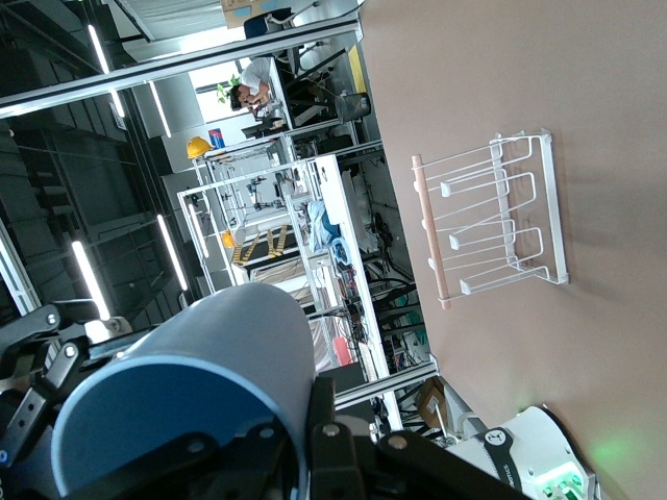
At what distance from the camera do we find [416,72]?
3.003 ft

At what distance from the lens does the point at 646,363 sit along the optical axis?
50.6 centimetres

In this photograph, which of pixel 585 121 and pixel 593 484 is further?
pixel 593 484

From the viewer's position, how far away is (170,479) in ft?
0.322

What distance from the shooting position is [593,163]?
49.9cm

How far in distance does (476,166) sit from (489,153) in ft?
0.151

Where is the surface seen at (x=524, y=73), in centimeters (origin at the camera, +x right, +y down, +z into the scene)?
(26.9, -25.5, 57.1)

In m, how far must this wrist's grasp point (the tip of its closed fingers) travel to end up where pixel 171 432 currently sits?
0.059

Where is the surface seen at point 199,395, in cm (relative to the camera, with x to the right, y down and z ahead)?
(-6.1, 6.4, 17.8)

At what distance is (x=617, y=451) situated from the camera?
0.610 metres

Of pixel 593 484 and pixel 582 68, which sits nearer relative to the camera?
pixel 582 68

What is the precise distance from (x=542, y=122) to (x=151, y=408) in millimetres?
600

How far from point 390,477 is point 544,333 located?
709 millimetres

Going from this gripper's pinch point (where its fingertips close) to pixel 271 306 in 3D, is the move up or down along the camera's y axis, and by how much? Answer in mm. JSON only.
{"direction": "up", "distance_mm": 37}

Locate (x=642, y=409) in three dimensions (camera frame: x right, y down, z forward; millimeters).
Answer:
(411, 212, 536)

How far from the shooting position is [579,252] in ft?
1.864

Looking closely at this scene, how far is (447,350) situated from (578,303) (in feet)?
2.299

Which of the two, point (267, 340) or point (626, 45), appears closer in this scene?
point (267, 340)

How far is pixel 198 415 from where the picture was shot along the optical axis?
17.6cm

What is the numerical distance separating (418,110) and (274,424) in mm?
952

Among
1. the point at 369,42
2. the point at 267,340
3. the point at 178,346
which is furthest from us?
the point at 369,42

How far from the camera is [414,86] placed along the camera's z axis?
3.116 ft

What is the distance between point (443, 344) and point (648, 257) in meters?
0.878

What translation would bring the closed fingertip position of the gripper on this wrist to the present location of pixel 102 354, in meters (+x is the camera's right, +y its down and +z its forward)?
(-0.126, 0.001, 0.071)

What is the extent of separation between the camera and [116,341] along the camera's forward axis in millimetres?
240

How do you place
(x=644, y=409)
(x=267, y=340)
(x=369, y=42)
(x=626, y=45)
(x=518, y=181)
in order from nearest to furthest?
(x=267, y=340) < (x=626, y=45) < (x=644, y=409) < (x=518, y=181) < (x=369, y=42)

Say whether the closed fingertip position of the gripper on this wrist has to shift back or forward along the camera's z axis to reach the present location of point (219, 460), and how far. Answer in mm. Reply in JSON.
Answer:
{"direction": "back", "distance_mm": 54}
